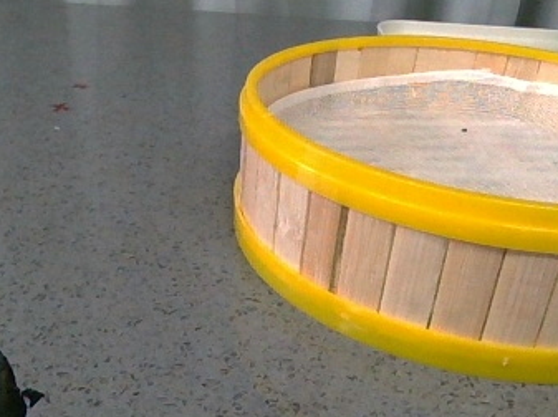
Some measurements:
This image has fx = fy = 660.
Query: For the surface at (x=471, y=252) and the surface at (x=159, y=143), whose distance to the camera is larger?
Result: The surface at (x=159, y=143).
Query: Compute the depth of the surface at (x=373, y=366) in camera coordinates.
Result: 0.234 meters.
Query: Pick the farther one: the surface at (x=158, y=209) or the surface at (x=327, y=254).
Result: The surface at (x=158, y=209).
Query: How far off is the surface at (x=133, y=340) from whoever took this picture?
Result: 0.235 meters.
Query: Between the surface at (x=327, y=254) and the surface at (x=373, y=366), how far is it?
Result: 0.044 meters.
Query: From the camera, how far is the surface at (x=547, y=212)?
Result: 0.207 meters.
